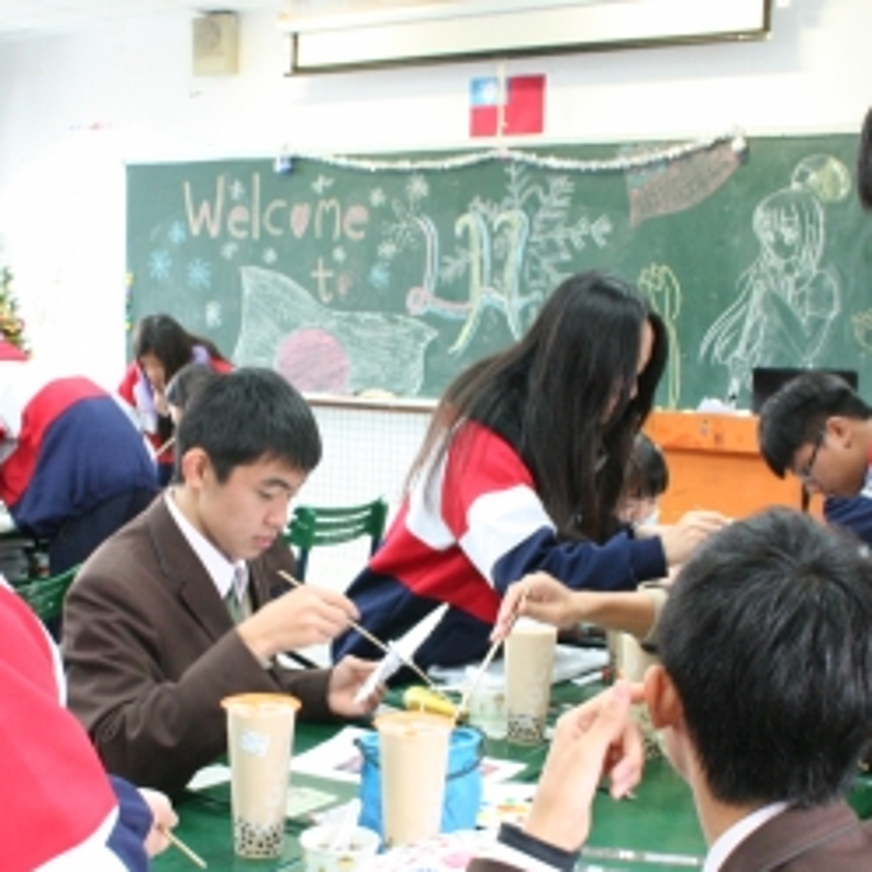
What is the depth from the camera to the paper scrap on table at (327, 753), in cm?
208.2
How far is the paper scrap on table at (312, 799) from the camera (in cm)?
189.3
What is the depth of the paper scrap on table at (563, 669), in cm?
274.4
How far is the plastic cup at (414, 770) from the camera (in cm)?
165.7
